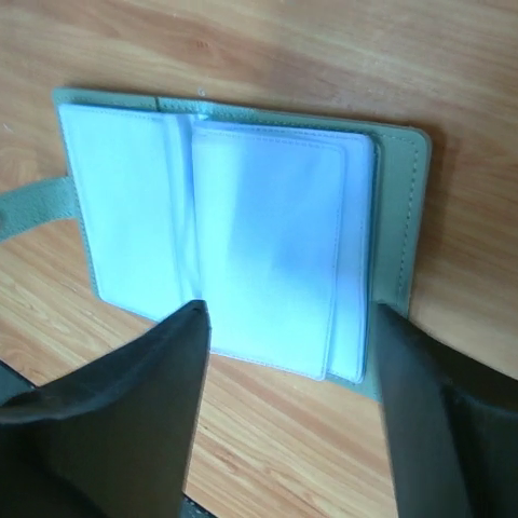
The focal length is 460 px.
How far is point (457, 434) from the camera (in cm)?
7.2
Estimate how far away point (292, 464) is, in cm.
22.8
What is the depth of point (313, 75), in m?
0.142
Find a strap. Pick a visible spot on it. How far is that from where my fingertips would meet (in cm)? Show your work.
Where the fingertips would meet: at (272, 312), depth ≈ 14.9 cm
Strap: at (39, 202), depth ≈ 21.6 cm
Forward = object depth - fingertip depth = 21.6 - 14.9 = 6.7 cm
Right of the fingertips ≈ -11.2 cm
Down from the fingertips ≈ -4.3 cm
Straight-line distance = sqrt(forward^2 + right^2 + down^2) = sqrt(6.7^2 + (-11.2)^2 + (-4.3)^2) = 13.7 cm
